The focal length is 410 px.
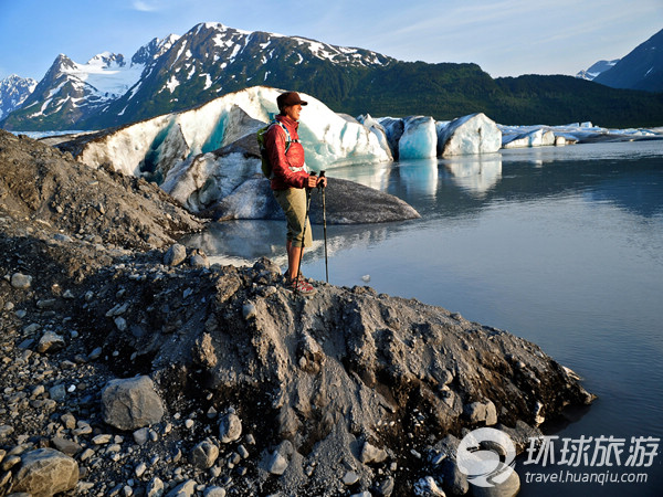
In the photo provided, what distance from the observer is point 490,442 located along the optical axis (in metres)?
3.21

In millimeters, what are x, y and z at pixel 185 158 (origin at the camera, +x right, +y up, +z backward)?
(-6896, 4242, -19297)

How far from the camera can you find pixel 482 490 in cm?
281

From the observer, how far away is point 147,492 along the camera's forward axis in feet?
8.60

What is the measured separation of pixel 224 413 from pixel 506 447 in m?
2.20

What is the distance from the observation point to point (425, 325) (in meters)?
3.82

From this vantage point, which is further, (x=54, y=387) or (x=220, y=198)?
(x=220, y=198)

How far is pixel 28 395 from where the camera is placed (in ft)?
10.4

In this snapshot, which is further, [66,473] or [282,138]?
[282,138]

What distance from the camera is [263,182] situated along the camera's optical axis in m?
14.0

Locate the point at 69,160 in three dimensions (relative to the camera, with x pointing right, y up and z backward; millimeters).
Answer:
(-6716, 2248, -10484)

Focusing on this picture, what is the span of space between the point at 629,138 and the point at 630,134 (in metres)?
10.1

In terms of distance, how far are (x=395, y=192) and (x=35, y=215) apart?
13570mm

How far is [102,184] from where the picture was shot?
397 inches

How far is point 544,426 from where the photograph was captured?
11.2ft

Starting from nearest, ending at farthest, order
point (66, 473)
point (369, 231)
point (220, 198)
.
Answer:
point (66, 473)
point (369, 231)
point (220, 198)

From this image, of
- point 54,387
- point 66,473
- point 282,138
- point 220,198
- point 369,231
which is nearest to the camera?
point 66,473

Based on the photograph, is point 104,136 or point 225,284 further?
point 104,136

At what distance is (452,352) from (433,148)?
44.2m

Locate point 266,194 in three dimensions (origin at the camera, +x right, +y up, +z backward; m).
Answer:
(-2.18, 1.81, -13.80)

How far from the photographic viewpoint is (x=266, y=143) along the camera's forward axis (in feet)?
13.7

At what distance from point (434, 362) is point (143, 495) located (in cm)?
237

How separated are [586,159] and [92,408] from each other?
3331 cm
